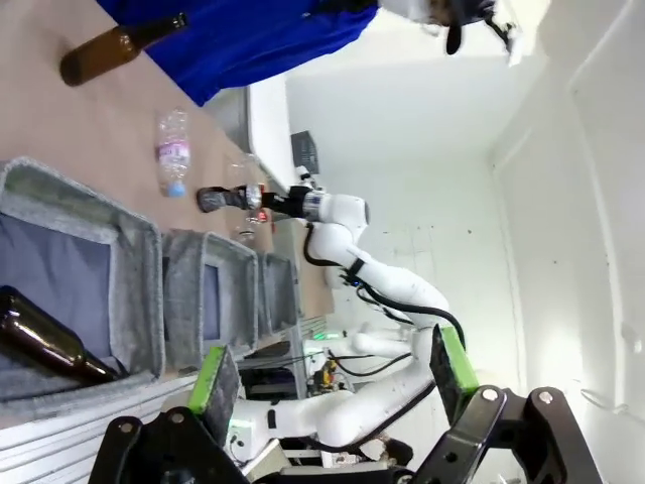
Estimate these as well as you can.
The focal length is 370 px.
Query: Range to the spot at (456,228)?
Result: 3.48 m.
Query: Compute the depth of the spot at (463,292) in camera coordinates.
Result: 3.44 m.
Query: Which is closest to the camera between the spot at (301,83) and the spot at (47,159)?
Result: The spot at (47,159).
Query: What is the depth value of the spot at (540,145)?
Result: 2.30 m.
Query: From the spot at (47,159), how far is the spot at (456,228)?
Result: 3.55 m.
